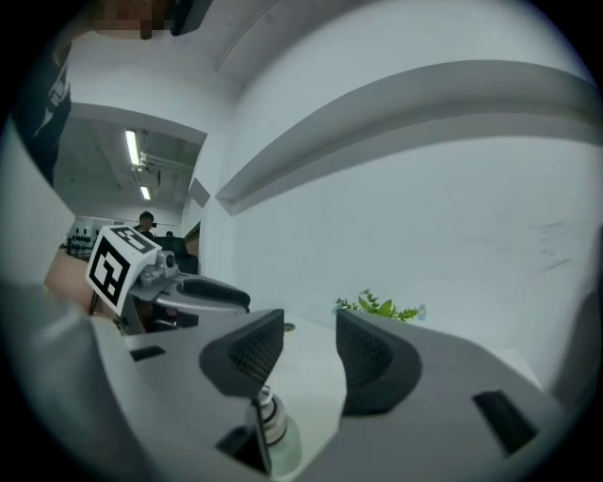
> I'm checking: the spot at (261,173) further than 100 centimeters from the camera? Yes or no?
No.
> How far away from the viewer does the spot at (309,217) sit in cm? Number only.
56.8
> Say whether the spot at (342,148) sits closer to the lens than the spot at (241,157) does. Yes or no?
Yes.
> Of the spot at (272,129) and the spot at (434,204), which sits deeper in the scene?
spot at (272,129)
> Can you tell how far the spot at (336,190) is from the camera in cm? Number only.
49.2
